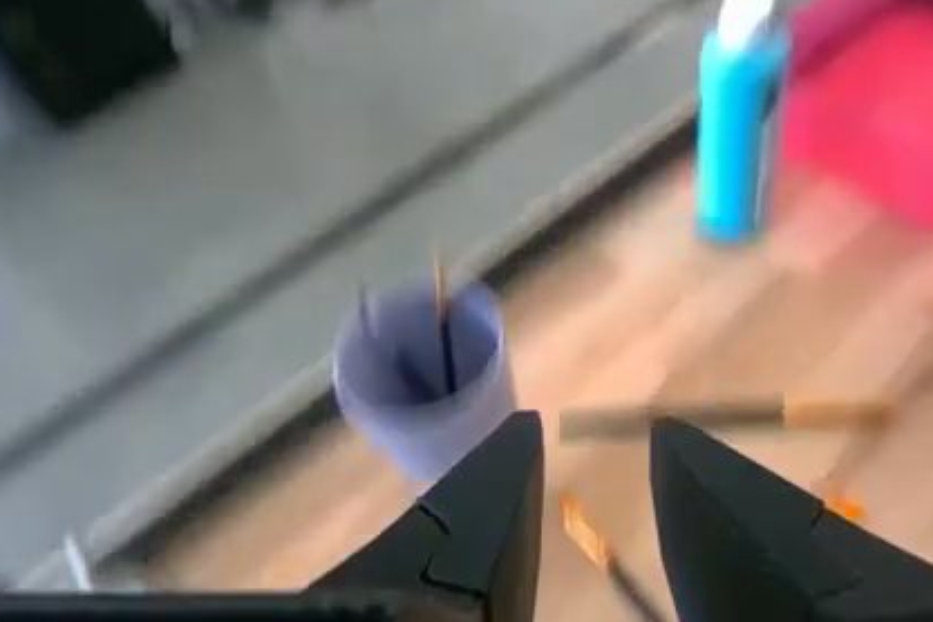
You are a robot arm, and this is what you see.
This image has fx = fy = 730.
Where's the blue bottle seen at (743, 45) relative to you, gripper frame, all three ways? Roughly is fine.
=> To get to the blue bottle seen at (743, 45): 11 cm to the right, 6 cm up and 32 cm forward.
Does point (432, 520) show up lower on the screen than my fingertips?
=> Yes.
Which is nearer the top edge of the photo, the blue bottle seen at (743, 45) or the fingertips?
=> The blue bottle seen at (743, 45) is closer to the top edge than the fingertips.
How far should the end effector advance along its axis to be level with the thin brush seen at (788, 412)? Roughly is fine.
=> 27 cm more.
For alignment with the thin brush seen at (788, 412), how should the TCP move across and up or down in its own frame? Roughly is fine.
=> The sideways and vertical offset from the gripper's axis to the thin brush seen at (788, 412) is 14 cm to the right and 14 cm down.
